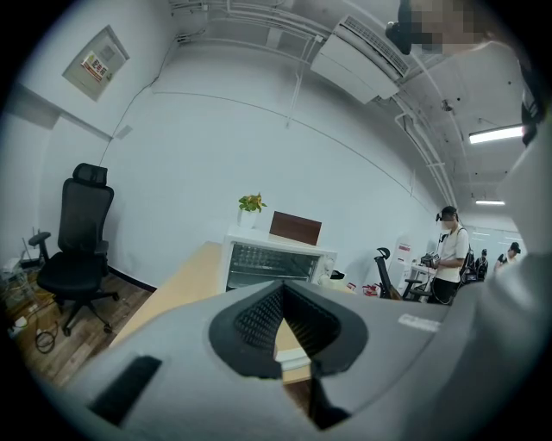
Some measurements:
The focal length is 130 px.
Tell which is farther away: the point at column 322, row 148 or the point at column 380, row 245.
the point at column 380, row 245
The point at column 355, row 280: how much farther than the point at column 258, row 146?
0.43 m
Guess how far the point at column 191, row 239 is from the lens.
1.05 m
Tell me the distance between the camera and the point at column 340, row 169.
1.37 m
How far does the point at column 295, row 185 lie from the point of view of this shot?
1.25 m
